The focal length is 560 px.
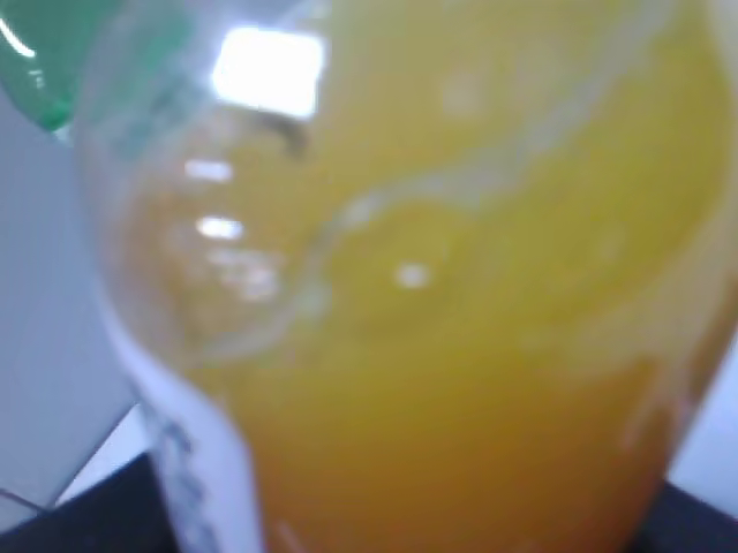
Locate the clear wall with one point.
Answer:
(438, 300)

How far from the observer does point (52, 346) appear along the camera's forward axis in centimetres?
31.6

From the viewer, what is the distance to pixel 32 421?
319mm

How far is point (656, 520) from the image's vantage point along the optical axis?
0.07 metres

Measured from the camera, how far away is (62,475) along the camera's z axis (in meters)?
0.34
